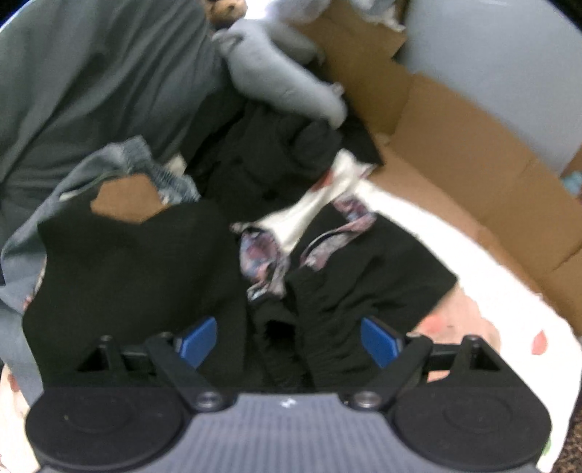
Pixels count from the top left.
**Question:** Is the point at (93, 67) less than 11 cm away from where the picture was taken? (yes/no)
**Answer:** no

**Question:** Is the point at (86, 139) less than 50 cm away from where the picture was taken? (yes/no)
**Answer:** yes

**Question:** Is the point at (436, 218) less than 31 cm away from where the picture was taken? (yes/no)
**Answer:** no

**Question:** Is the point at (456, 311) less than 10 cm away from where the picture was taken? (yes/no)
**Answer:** no

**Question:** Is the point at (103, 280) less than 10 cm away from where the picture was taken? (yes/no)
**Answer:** no

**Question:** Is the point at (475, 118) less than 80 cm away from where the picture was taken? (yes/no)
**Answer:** yes

